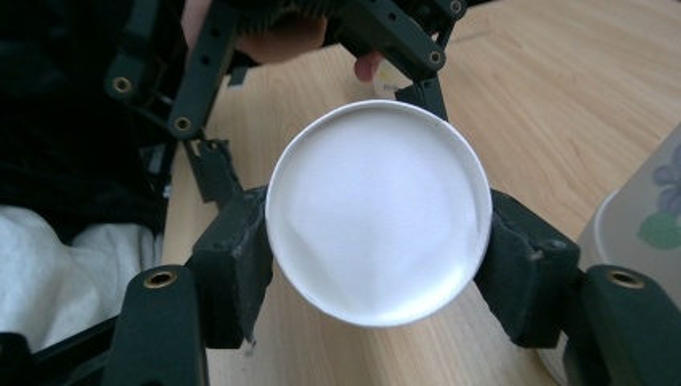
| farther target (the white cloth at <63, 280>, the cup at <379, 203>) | white cloth |
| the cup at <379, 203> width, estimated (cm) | 5 |
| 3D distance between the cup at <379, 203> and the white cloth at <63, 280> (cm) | 22 |
